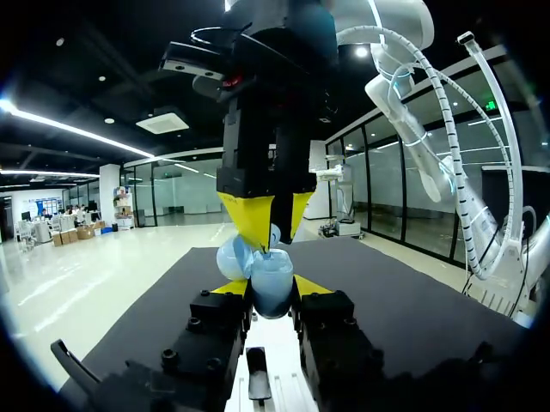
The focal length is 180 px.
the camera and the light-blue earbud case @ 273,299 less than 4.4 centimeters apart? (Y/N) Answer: N
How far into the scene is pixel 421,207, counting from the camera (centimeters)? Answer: Depth: 209.0 centimeters.
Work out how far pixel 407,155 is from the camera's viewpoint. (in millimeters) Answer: 2270 millimeters or so.
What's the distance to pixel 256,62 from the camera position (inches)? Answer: I'd estimate 2.6 inches.
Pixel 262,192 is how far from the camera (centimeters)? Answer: I'd say 8.7 centimeters.
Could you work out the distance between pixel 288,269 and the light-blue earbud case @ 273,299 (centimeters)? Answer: Estimated: 2.1 centimeters.
